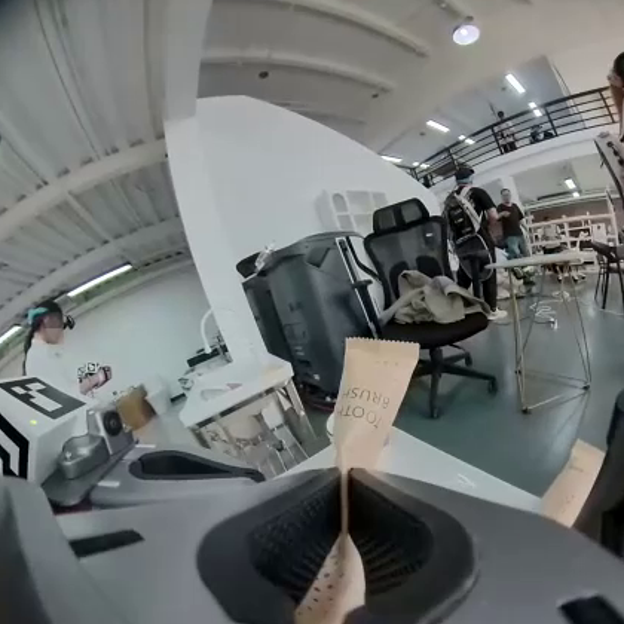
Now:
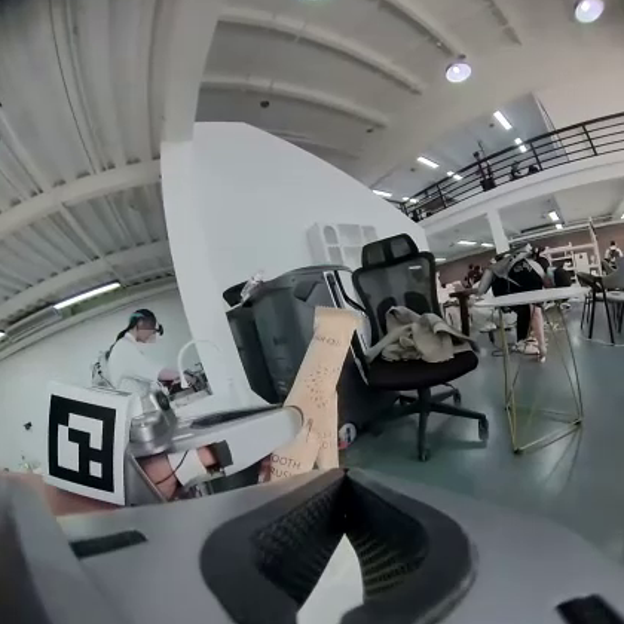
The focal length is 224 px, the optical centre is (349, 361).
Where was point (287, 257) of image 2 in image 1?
[300, 228]
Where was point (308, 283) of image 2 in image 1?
[320, 249]
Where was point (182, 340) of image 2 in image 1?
[200, 312]
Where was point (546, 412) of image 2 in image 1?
[555, 376]
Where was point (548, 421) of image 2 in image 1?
[557, 384]
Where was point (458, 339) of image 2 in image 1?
[469, 301]
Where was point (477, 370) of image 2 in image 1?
[488, 332]
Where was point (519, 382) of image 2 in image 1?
[529, 347]
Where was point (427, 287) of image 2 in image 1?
[439, 251]
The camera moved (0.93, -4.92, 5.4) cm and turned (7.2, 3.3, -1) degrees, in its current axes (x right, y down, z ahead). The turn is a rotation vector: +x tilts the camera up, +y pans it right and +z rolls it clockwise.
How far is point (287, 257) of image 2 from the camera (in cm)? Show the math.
Same point in image 1: (300, 228)
Lens distortion: too large to triangulate
Depth ~ 236.0 cm
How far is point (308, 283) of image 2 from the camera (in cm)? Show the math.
Same point in image 1: (320, 249)
Lens distortion: too large to triangulate
Depth ~ 116.5 cm
